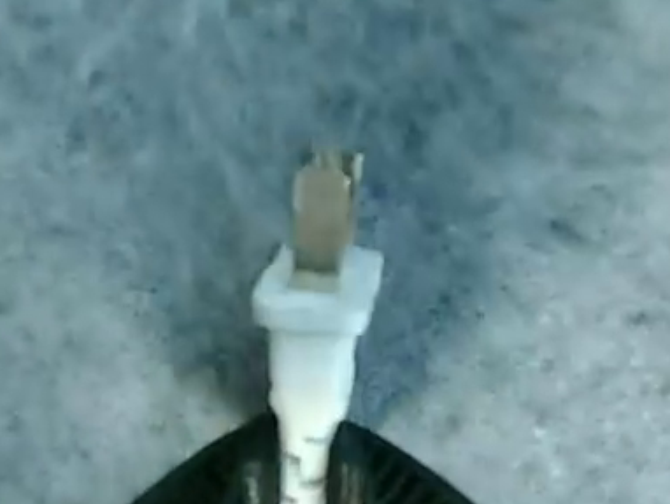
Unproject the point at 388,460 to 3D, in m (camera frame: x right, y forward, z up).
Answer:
(0.008, 0.115, -0.031)

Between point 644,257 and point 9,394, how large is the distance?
0.340ft

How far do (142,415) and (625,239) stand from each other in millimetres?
82

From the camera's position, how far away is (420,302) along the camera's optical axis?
12.5 cm

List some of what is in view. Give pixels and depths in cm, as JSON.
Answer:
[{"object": "small white two-prong plug", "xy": [313, 332], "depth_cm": 10.7}]

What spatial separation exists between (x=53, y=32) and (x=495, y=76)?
62 mm

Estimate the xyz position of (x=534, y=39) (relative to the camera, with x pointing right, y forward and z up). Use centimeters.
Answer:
(2.8, 11.4, 3.0)

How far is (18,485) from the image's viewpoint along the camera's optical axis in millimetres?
134

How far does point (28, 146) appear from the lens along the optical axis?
4.59 inches

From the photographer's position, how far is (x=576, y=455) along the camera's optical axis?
5.26 inches

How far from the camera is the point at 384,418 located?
0.13m

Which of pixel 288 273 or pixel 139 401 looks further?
pixel 139 401

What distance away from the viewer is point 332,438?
0.12 m

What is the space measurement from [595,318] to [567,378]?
1.1cm

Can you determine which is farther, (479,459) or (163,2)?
(479,459)

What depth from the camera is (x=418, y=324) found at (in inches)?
4.94

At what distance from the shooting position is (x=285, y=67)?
11.4 centimetres
